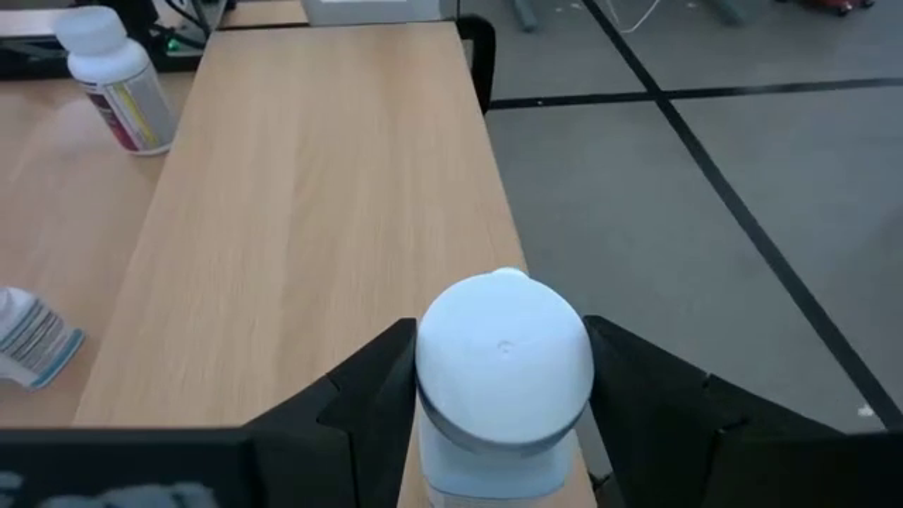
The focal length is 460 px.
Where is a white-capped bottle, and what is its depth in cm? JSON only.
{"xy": [110, 68], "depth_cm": 41.2}
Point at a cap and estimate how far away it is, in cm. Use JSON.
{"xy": [89, 28], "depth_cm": 39.4}
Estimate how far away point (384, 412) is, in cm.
7.4
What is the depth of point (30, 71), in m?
0.554
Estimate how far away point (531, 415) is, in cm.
9.2
